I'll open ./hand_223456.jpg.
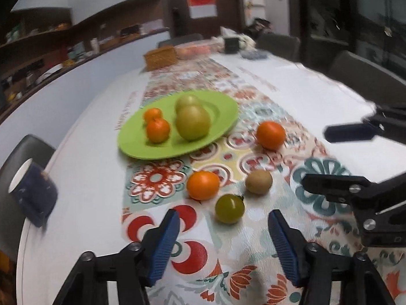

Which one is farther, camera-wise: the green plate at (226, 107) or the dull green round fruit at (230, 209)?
The green plate

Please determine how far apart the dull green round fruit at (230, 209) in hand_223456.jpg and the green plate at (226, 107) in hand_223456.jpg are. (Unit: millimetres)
Around 202 mm

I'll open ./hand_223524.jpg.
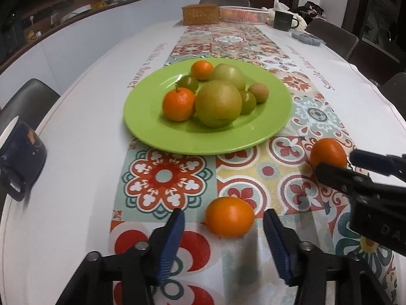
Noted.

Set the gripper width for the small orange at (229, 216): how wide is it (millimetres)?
Around 36 mm

